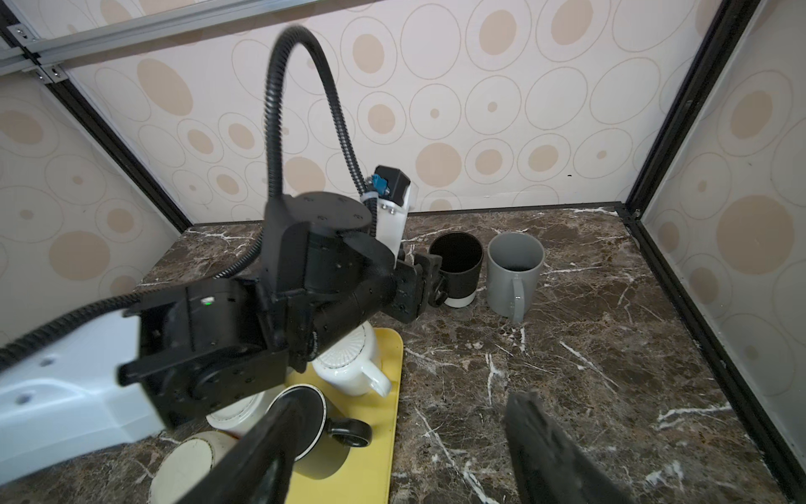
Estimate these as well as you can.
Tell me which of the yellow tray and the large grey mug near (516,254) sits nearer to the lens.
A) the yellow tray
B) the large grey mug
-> A
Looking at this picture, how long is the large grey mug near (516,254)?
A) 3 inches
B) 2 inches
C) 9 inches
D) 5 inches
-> D
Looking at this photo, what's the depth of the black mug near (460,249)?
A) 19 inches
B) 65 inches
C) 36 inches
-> A
